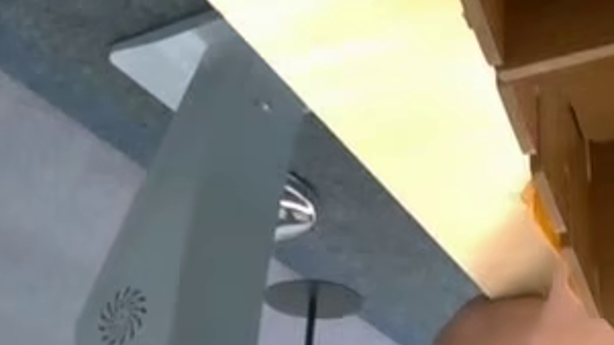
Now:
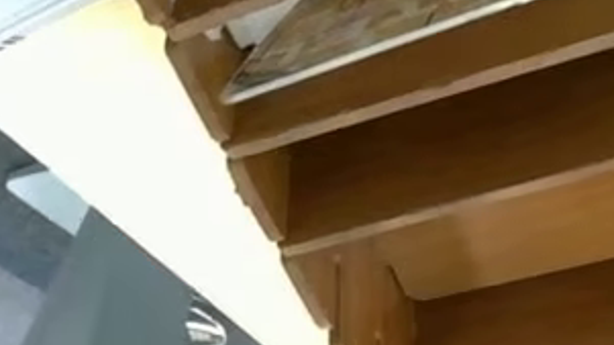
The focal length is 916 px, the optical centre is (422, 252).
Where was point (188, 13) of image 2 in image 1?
out of view
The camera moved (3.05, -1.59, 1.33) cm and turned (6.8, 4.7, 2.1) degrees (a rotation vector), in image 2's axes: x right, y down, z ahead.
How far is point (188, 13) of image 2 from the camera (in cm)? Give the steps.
In image 1: out of view, so can't triangulate
Estimated depth: about 17.3 cm
